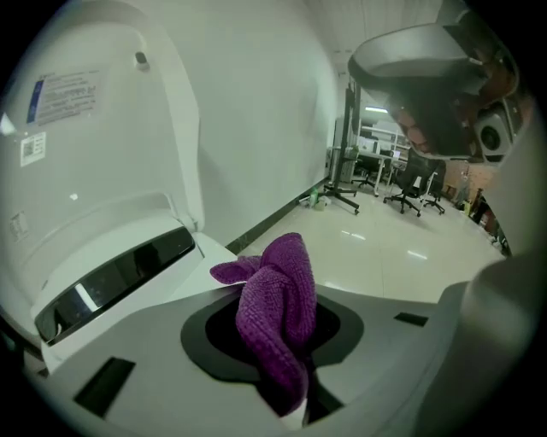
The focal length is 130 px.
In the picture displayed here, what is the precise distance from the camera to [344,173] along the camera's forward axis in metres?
2.742

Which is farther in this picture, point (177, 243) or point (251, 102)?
point (251, 102)

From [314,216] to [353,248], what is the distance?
1.739ft

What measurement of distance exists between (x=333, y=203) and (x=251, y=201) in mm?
1259

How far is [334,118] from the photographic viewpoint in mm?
2153

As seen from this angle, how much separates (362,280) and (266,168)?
0.958 m

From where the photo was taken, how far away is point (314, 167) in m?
1.696

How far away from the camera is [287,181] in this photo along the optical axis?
1.151 m

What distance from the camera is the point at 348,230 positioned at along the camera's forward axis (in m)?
1.120

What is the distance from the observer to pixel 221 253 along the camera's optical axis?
8.08 inches

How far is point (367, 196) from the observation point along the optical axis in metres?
2.023

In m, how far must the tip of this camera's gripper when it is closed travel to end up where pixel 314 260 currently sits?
0.789

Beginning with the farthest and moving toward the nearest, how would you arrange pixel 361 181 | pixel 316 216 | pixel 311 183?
pixel 361 181 → pixel 311 183 → pixel 316 216

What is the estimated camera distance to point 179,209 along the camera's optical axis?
0.715 feet

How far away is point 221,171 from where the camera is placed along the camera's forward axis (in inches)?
22.00

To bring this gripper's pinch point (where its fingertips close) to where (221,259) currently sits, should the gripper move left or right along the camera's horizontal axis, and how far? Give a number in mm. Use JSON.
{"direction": "left", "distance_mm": 93}

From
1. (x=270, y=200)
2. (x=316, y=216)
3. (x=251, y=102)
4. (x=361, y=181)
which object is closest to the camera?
(x=251, y=102)

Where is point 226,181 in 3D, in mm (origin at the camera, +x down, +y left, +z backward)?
(-182, 230, -602)

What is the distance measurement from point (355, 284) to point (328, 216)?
81.1cm

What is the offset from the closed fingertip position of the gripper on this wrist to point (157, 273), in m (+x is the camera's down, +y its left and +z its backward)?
(0.023, 0.167, -0.024)

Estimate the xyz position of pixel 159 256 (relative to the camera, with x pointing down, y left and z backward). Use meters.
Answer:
(0.054, 0.162, -0.144)

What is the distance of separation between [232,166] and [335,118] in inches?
115.47

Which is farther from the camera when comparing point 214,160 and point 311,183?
point 311,183

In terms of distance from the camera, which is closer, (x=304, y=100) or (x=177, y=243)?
(x=177, y=243)

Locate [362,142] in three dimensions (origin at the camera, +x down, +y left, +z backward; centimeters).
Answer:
(-145.9, -172.1, -199.2)

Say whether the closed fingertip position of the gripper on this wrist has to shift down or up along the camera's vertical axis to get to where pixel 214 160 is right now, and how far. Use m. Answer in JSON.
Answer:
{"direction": "up", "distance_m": 0.308}

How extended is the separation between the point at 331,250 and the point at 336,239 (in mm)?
153
